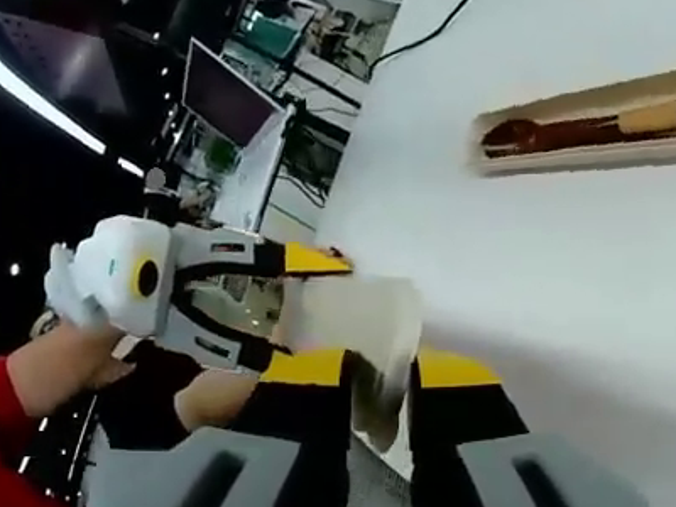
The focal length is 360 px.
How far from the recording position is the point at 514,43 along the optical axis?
30.2 centimetres

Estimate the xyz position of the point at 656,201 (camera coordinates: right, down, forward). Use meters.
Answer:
(0.189, -0.020, 0.148)

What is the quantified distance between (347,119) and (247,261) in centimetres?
193.1

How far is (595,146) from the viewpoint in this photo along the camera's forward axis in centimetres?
17.6

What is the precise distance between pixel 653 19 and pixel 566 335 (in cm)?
25.3

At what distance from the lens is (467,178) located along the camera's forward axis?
1.055 ft

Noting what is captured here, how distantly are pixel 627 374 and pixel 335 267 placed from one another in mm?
204

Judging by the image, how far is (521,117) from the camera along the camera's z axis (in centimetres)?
24.8

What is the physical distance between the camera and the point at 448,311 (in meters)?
0.29

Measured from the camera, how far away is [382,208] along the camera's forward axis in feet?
1.49

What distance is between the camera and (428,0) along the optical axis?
0.55 m

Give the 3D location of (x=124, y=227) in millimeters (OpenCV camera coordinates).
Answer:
(-132, -10, 192)

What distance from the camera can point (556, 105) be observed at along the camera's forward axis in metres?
0.21

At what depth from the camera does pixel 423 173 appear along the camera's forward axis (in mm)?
393

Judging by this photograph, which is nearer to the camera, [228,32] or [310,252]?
[310,252]

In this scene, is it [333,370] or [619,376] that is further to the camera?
[619,376]

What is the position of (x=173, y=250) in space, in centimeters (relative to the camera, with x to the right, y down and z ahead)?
(-11.6, 0.2, 23.3)

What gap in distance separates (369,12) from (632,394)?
4055 mm

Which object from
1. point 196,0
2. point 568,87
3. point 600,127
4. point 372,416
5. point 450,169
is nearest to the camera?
point 372,416

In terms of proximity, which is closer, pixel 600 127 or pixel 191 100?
pixel 600 127

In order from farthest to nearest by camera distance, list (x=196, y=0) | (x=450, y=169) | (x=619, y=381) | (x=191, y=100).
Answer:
(x=196, y=0), (x=191, y=100), (x=450, y=169), (x=619, y=381)

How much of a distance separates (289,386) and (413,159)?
0.38 meters
